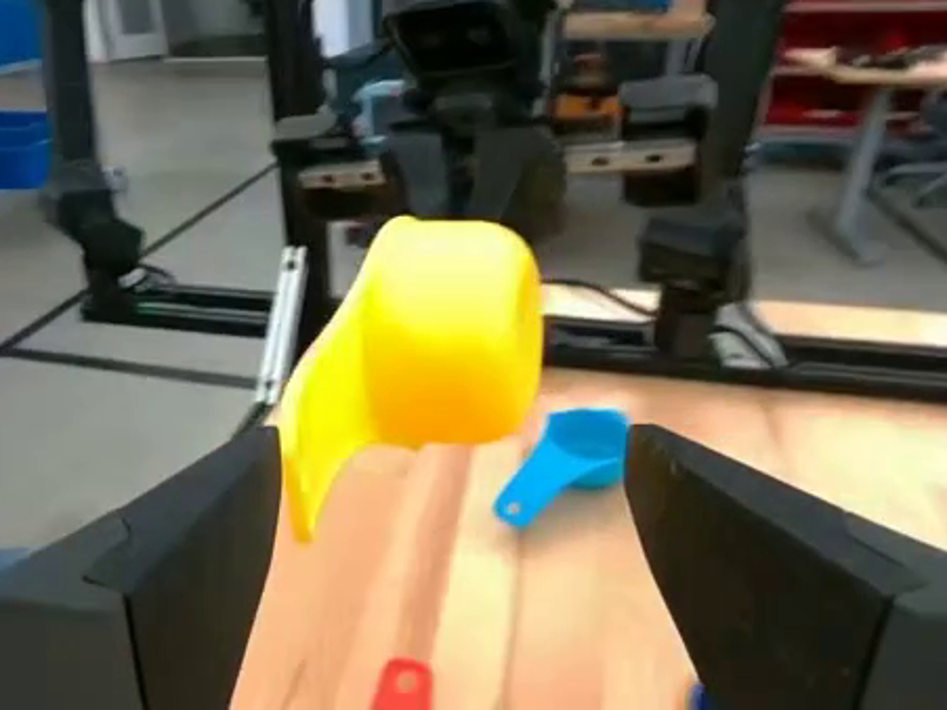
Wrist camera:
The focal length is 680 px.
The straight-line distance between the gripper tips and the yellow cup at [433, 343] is 0.06 m.
